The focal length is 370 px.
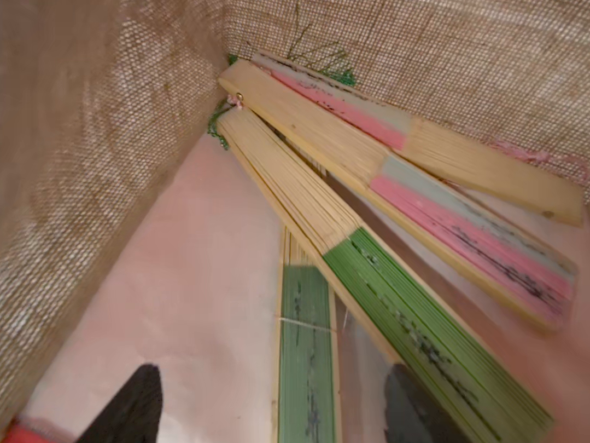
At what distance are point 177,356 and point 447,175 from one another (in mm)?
172

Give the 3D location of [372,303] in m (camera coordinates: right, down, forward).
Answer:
(0.036, 0.035, 0.182)

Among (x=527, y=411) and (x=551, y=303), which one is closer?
(x=527, y=411)

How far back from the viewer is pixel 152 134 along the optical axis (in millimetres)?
176

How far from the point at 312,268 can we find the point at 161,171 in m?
0.094

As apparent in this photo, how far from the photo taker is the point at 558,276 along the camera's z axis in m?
0.200

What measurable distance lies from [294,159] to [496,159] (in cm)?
12.2

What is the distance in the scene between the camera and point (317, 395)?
0.565 feet

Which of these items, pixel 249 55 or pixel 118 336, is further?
pixel 249 55

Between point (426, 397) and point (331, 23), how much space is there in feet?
0.630

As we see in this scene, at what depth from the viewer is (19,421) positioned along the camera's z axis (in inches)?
5.55

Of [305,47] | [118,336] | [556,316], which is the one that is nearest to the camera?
[118,336]

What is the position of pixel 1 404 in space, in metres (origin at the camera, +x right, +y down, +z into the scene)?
(-0.104, 0.060, 0.130)

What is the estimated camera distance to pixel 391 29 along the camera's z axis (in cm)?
20.5

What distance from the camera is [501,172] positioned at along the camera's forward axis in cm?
22.4

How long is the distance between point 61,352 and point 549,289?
231 mm

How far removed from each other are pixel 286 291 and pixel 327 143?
80 millimetres

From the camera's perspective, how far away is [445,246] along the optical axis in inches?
7.80

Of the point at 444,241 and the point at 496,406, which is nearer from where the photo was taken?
the point at 496,406

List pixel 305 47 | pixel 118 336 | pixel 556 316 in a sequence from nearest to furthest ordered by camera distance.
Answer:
pixel 118 336, pixel 556 316, pixel 305 47

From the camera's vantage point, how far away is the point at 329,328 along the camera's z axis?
18.5cm

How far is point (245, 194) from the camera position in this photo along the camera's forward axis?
0.716ft

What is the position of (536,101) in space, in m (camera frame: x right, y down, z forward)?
(0.134, -0.063, 0.209)
